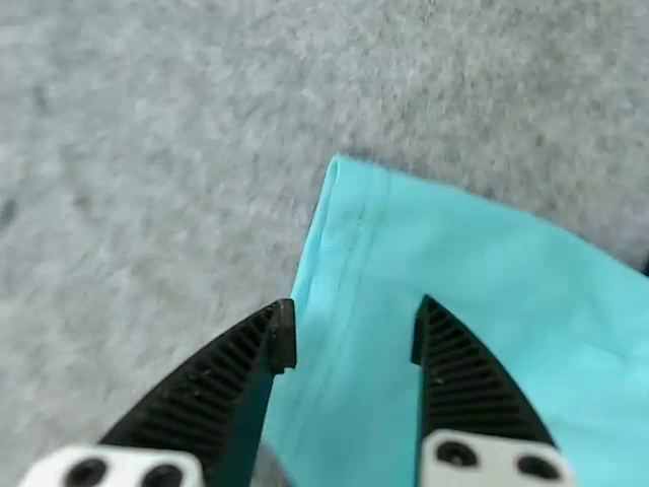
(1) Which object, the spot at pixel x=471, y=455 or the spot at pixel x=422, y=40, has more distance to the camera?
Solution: The spot at pixel x=422, y=40
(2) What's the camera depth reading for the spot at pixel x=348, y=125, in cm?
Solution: 15.7 cm
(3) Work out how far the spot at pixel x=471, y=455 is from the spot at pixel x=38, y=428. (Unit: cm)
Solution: 16.7 cm
